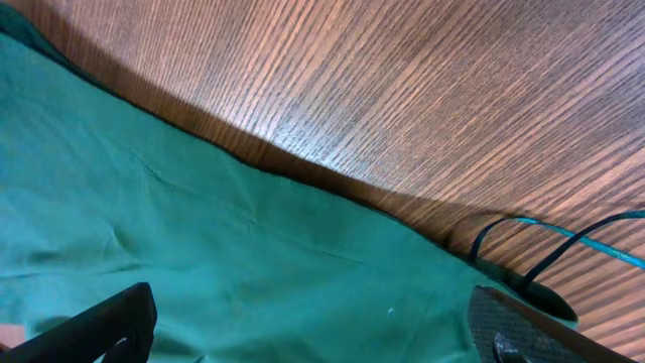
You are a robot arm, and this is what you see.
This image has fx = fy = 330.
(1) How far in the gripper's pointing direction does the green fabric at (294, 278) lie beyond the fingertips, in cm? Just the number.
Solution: 9.3
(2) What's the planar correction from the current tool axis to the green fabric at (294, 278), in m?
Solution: left 0.016 / down 0.074
